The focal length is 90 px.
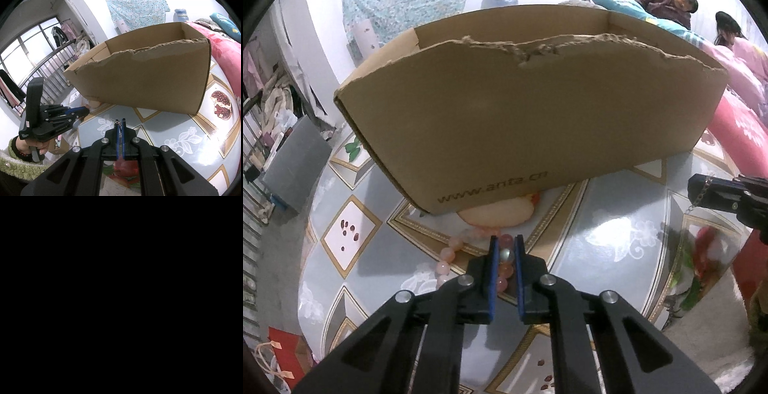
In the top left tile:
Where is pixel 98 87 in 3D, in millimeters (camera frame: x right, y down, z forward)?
(-41, -24, 178)

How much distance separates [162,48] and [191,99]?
7.4 cm

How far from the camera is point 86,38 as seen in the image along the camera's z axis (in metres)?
1.715

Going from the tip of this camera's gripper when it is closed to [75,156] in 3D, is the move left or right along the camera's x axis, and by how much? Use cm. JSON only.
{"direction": "left", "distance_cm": 3.6}

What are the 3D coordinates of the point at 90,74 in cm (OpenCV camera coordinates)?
(-5.1, -4.5, 15.1)

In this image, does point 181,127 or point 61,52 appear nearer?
point 181,127

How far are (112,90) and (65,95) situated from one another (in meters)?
2.206

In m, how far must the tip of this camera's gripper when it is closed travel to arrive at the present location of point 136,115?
0.046

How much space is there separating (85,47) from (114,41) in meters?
1.840

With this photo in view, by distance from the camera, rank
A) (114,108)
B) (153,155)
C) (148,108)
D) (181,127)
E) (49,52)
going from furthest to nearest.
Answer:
(49,52)
(114,108)
(148,108)
(181,127)
(153,155)

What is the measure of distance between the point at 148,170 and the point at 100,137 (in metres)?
0.133

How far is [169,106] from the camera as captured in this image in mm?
125

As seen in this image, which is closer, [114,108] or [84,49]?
[114,108]

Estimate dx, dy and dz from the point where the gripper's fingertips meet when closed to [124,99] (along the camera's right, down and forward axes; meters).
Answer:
(0.008, -0.037, 0.041)

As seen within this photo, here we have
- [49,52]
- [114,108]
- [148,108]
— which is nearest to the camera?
[148,108]

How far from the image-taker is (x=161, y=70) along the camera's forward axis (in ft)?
0.282

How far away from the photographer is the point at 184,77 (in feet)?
0.251

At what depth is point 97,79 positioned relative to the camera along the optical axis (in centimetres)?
15.4

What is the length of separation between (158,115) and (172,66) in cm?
8.9

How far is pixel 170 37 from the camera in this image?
0.195m

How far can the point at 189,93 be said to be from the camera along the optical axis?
87 mm

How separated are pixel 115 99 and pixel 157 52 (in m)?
0.128

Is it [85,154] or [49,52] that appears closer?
[85,154]

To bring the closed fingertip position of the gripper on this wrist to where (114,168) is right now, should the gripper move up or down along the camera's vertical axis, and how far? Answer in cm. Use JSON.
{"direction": "down", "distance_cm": 6.9}

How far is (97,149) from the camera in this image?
68 mm

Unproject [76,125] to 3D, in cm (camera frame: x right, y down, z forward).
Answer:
(-11.4, 6.9, 21.8)

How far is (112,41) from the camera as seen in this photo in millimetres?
303
